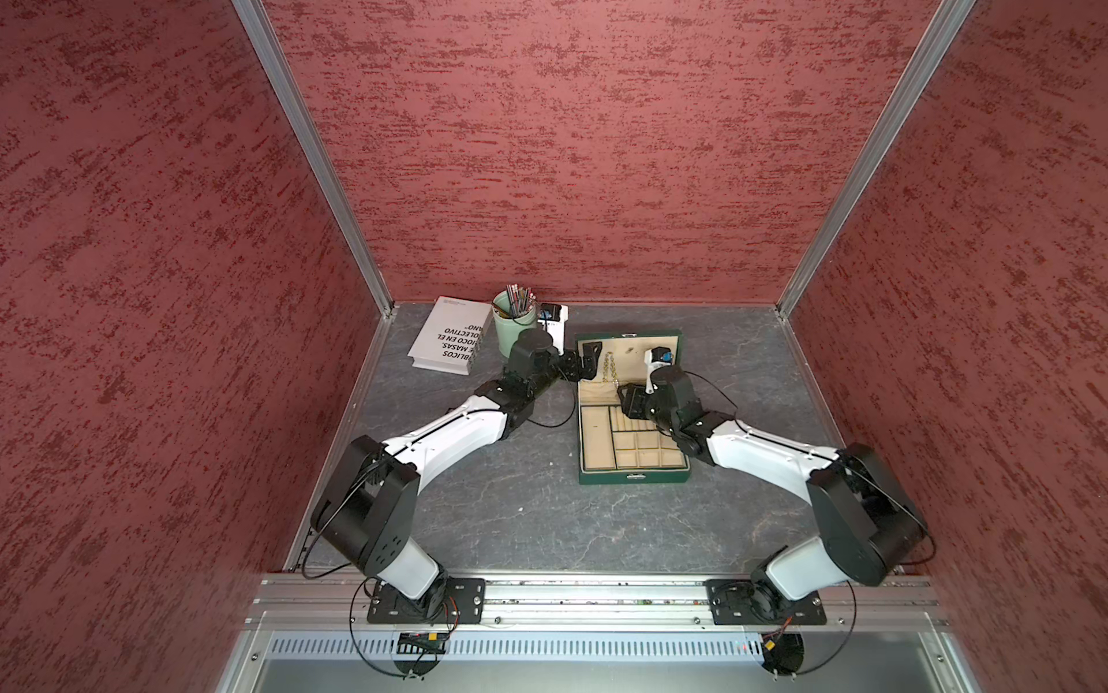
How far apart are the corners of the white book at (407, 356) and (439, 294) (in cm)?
21.0
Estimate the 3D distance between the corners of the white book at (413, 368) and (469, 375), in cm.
15.6
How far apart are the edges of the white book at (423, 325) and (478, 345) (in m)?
0.164
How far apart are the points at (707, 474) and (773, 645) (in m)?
0.307
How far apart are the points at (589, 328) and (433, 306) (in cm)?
44.2
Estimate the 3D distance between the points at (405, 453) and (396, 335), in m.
0.751
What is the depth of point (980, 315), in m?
0.683
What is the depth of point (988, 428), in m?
0.669
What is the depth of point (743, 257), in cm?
114.5
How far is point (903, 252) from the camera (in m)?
0.840
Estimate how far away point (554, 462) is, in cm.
92.7
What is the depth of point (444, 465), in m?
0.529
